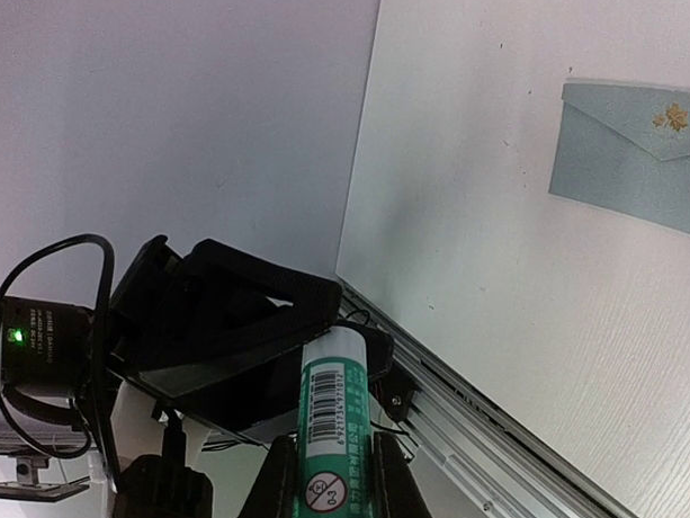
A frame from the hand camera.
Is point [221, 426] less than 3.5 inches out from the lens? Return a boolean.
False
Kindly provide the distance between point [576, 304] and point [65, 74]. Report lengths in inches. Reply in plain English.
Between point [576, 304] and point [65, 74], the distance is 27.1 inches.
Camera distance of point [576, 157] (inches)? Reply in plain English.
Point [576, 157] is at a depth of 12.1 inches.
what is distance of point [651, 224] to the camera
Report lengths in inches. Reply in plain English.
The camera sees point [651, 224] at a depth of 9.7 inches.
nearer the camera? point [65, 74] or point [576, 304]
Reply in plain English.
Comparing point [65, 74] with point [576, 304], the nearer to the camera is point [576, 304].
